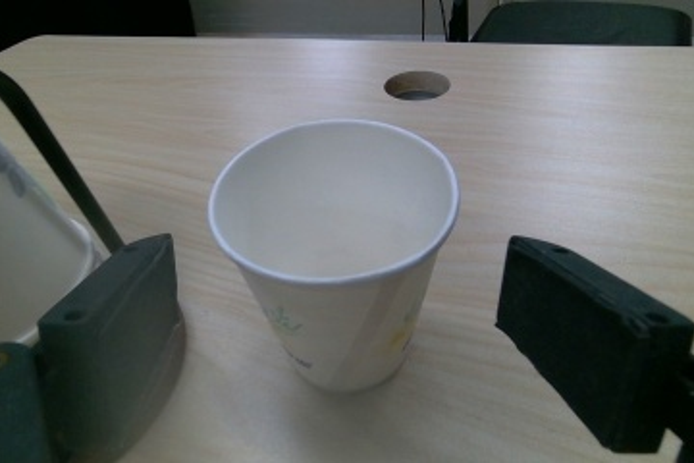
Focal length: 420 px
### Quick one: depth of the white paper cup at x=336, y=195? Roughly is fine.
Around 16 cm.

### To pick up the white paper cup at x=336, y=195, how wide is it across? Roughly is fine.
Around 7 cm across.

